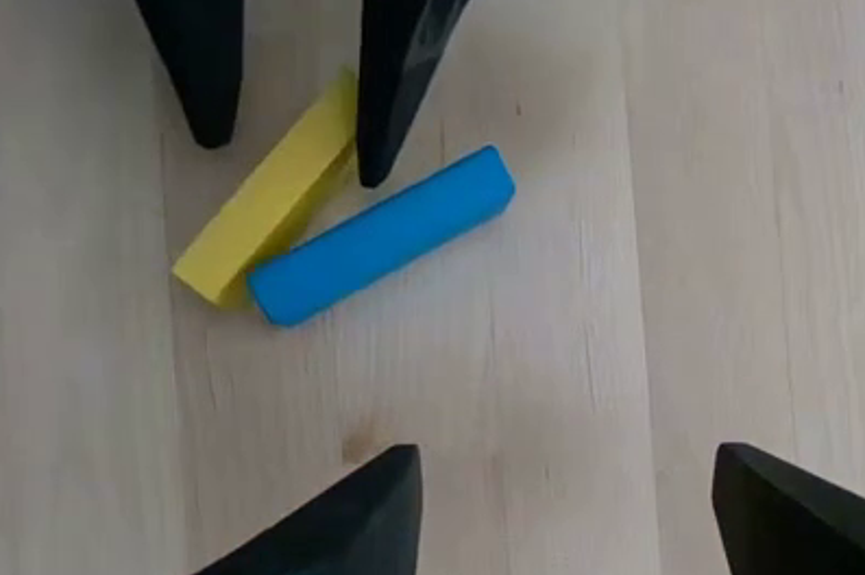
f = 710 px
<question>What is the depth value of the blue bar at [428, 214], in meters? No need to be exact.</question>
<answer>approx. 0.19 meters</answer>
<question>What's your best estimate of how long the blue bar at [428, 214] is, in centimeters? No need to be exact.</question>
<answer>approx. 8 centimeters</answer>
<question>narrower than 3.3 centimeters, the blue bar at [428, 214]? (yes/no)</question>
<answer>yes</answer>
